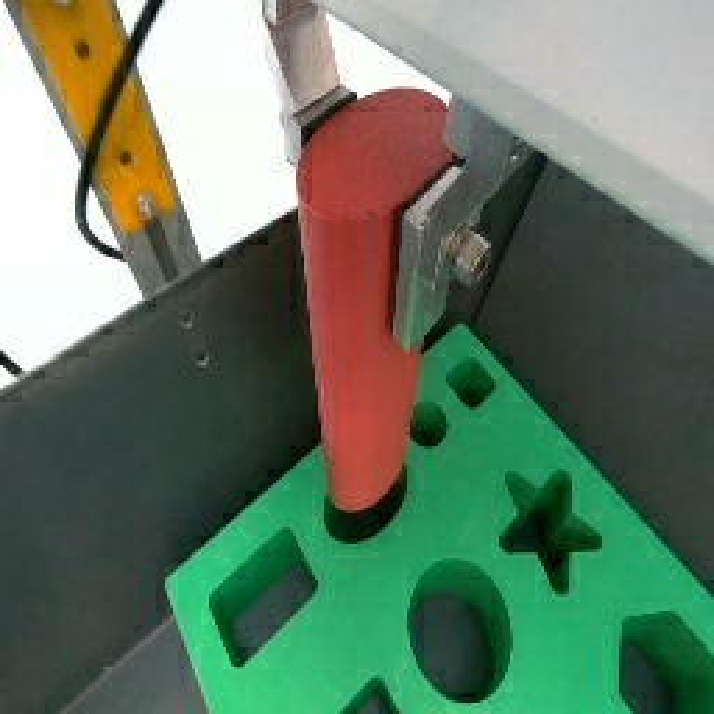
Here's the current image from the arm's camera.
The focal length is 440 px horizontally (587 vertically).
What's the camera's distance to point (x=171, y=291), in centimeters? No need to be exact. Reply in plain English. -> From where the picture was taken, point (x=171, y=291) is about 21 cm away.
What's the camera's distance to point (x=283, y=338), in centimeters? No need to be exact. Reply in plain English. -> From where the picture was taken, point (x=283, y=338) is about 26 cm away.
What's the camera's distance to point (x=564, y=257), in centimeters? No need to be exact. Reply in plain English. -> From where the picture was taken, point (x=564, y=257) is about 30 cm away.
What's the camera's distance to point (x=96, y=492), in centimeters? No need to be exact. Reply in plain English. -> From where the picture was taken, point (x=96, y=492) is about 22 cm away.
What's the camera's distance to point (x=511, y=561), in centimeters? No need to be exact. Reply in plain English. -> From where the picture was taken, point (x=511, y=561) is about 24 cm away.
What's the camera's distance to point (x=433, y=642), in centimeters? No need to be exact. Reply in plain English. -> From where the picture was taken, point (x=433, y=642) is about 26 cm away.
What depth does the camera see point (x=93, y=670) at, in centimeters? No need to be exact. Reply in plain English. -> The distance from the camera to point (x=93, y=670) comes out to 26 cm.
